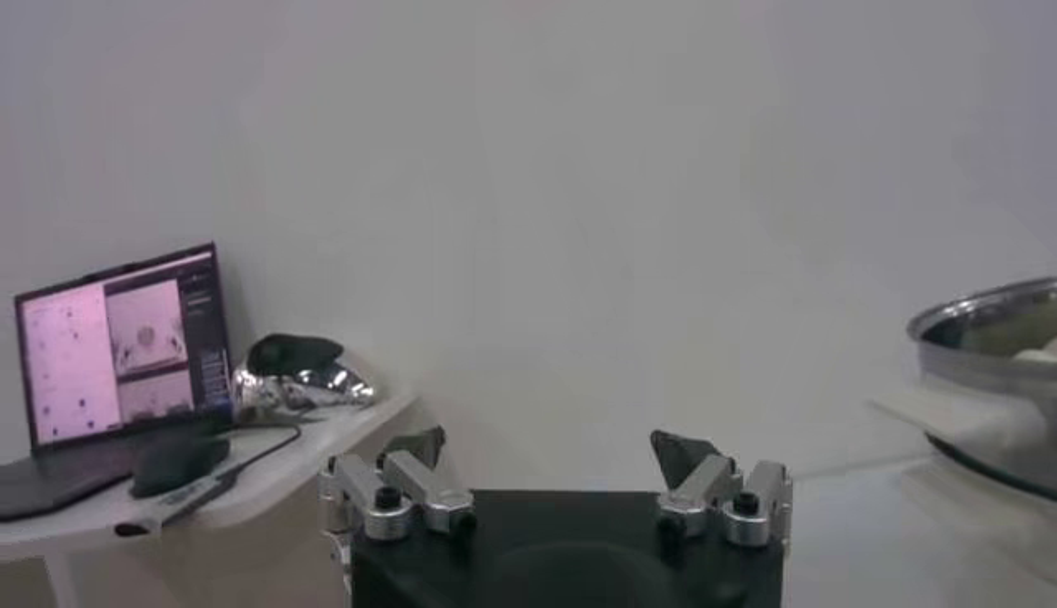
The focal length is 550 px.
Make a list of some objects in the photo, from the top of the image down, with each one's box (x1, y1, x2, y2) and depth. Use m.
laptop: [0, 243, 233, 520]; 0.781 m
metal bowl: [907, 278, 1057, 418]; 0.412 m
silver foil object: [233, 359, 377, 418]; 0.689 m
black computer mouse: [130, 438, 230, 499]; 0.480 m

